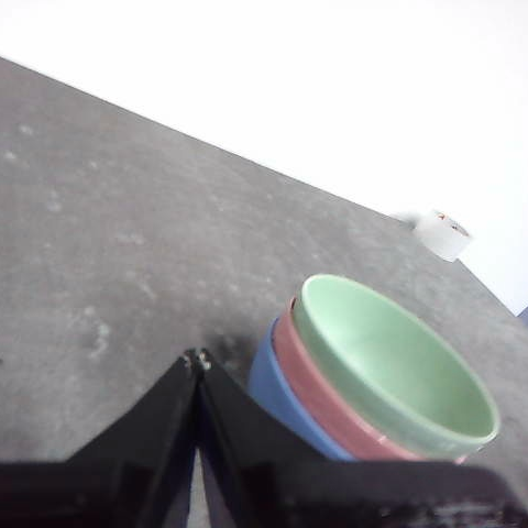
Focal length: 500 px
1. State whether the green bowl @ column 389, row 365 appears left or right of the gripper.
right
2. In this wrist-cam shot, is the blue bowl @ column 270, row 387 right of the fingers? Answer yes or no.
Yes
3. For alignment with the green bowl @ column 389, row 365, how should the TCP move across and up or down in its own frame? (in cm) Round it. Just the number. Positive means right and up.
(16, -15)
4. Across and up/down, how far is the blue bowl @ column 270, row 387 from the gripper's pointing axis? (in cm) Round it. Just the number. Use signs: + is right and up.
(5, -11)
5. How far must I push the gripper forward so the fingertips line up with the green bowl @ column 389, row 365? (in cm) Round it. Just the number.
24
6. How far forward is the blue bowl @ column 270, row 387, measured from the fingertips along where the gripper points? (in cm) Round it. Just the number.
16
